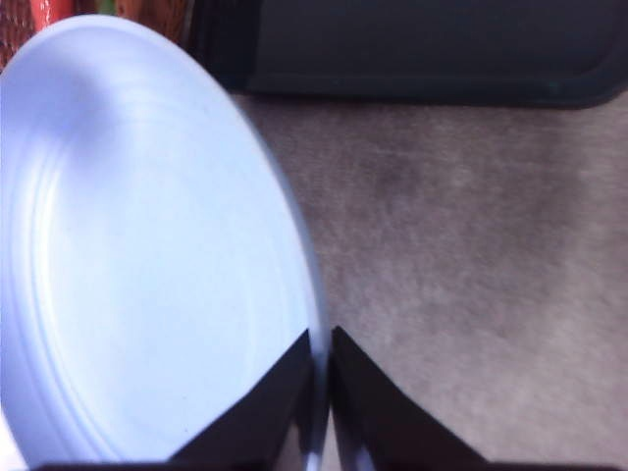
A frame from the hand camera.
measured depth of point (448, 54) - 21.0 centimeters
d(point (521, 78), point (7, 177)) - 22.5 centimeters
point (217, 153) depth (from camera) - 14.2 centimeters
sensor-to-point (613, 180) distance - 17.6 centimeters
